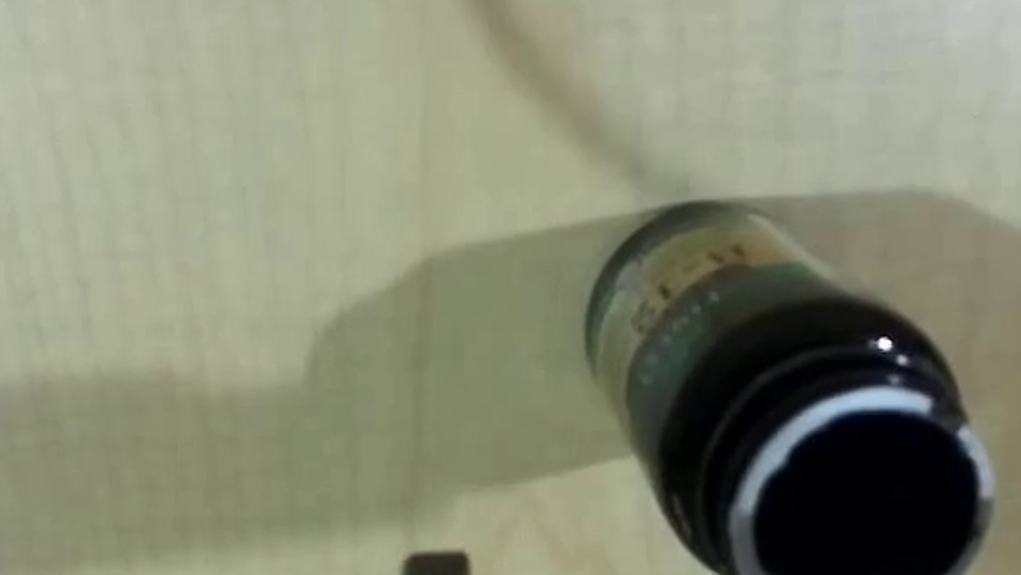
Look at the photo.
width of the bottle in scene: 1.9 inches.
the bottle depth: 7.9 inches.
